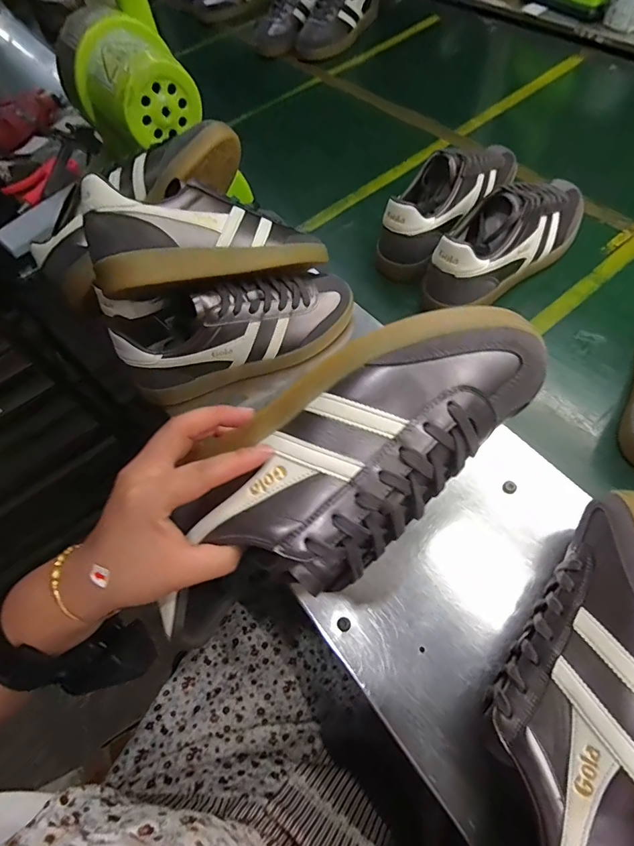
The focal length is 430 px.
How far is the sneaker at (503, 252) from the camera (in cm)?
53.8
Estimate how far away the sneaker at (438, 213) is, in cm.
58.1
